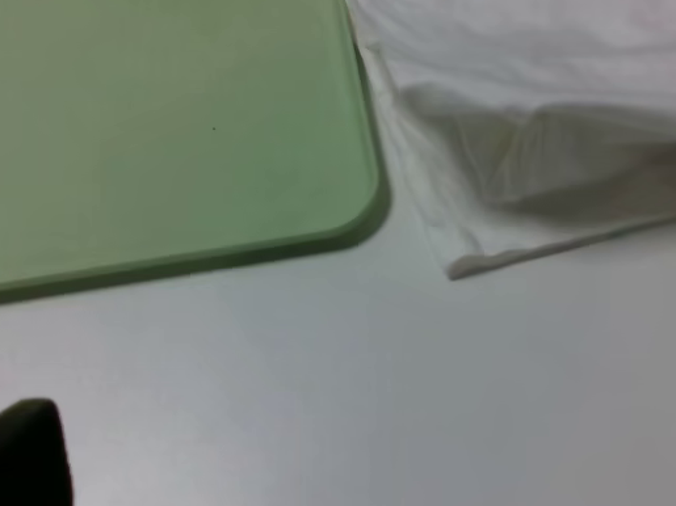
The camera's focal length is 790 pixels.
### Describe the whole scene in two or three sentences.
A green, tray-like object with a rounded corner lies on a pale, smooth surface at the upper left. A whitish, loosely folded cloth lies beside it at the upper right. A dark object, probably part of the gripper, pokes in at the lower left edge.

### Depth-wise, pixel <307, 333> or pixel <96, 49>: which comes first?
Between pixel <307, 333> and pixel <96, 49>, the lens is nearest to pixel <307, 333>.

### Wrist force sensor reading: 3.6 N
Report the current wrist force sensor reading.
3.6 N

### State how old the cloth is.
Can't tell from the photo.

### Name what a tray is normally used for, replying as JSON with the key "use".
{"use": "holding or carrying items"}

